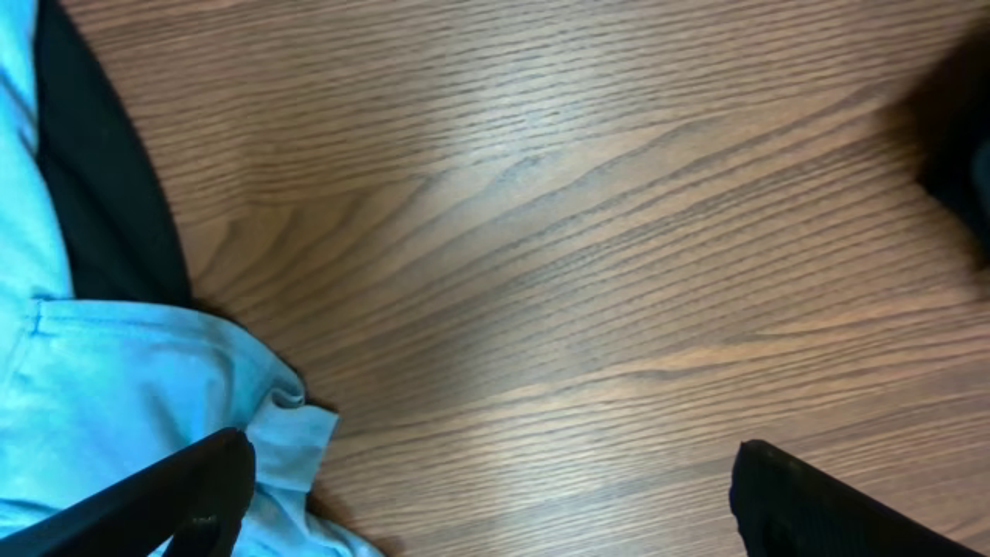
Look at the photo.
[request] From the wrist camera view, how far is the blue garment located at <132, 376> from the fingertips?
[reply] I'd put it at 8.0 inches.
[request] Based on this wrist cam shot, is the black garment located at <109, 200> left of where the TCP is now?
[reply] Yes.
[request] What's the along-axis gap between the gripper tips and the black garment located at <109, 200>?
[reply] Estimated 5.6 inches.
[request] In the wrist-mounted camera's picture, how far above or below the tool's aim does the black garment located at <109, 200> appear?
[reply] Move 0.3 inches up.
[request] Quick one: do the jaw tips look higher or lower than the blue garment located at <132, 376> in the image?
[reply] The jaw tips are lower in the image.
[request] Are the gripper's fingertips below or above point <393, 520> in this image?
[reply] The gripper's fingertips appear above point <393, 520> in the image.
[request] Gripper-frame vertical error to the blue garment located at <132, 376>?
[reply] Shift 2.5 inches down.
